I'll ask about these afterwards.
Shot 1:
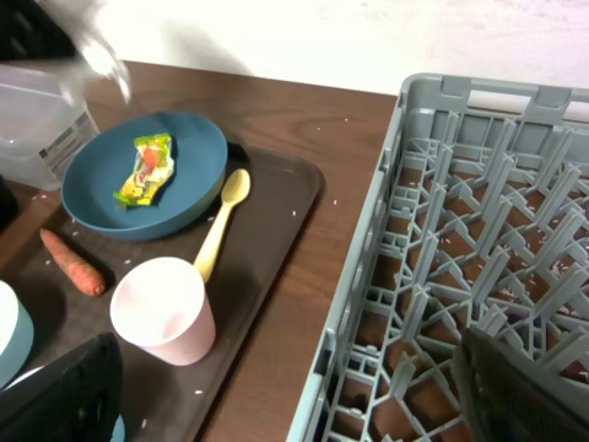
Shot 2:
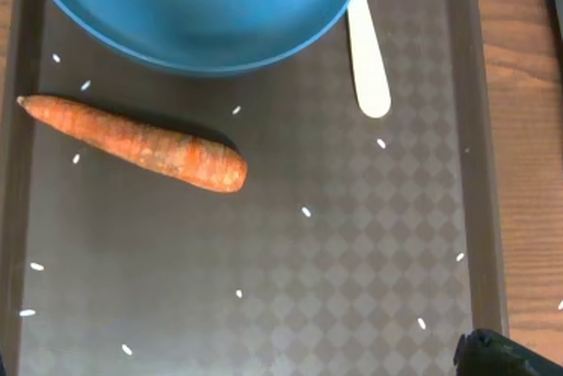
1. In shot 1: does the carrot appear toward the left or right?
left
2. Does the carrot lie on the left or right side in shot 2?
left
